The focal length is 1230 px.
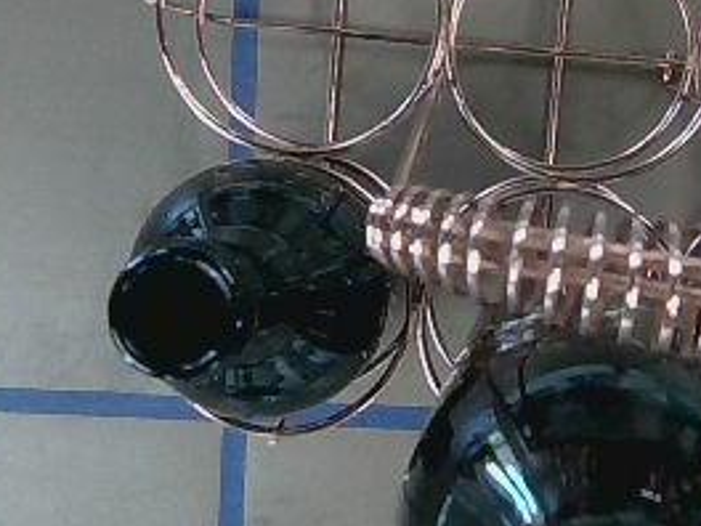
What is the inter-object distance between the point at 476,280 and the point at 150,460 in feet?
1.212

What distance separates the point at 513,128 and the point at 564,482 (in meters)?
0.307

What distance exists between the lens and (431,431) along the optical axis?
225 mm

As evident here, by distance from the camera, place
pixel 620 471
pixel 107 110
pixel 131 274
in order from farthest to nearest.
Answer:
pixel 107 110, pixel 131 274, pixel 620 471

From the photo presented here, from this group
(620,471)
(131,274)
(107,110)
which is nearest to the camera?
(620,471)

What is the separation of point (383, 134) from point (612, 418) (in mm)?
297

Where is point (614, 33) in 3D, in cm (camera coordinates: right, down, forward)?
(10.3, -9.0, 47.0)

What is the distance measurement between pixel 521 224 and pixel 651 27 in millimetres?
324

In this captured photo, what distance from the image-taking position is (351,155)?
0.487 metres

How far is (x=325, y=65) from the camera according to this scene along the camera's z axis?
486mm

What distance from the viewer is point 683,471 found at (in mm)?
189

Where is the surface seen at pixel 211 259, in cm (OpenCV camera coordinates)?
(-2.6, -0.1, 24.3)

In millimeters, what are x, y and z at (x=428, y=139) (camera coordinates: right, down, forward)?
(31, -49, 484)

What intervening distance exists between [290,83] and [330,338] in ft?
0.613

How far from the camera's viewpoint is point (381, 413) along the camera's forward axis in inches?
19.85

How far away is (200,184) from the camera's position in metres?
0.345

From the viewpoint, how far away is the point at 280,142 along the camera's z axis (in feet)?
1.549

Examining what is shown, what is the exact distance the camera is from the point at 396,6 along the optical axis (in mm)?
479

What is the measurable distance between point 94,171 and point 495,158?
0.158m

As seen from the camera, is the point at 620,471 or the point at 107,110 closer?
the point at 620,471

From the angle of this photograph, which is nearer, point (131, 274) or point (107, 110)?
point (131, 274)

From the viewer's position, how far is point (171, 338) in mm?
244
